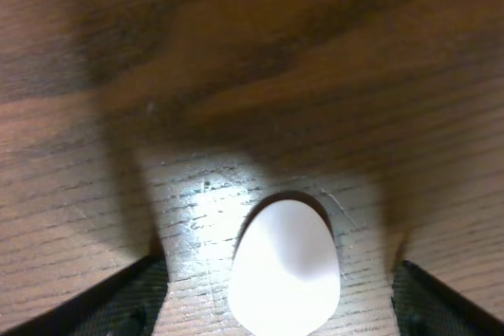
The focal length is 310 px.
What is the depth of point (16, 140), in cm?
7.8
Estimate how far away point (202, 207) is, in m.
0.09
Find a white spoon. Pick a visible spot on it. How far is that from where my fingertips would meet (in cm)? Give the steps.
Where the fingertips would meet: pixel (276, 282), depth ≈ 9.5 cm
White spoon: pixel (283, 299), depth ≈ 9.3 cm
Ahead = object depth - fingertip depth = 9.3 - 9.5 = -0.2 cm
Right of the fingertips ≈ 0.2 cm
Down from the fingertips ≈ 0.4 cm
Distance = sqrt(ahead^2 + right^2 + down^2) = sqrt((-0.2)^2 + 0.2^2 + 0.4^2) = 0.5 cm
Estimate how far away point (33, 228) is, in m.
0.09
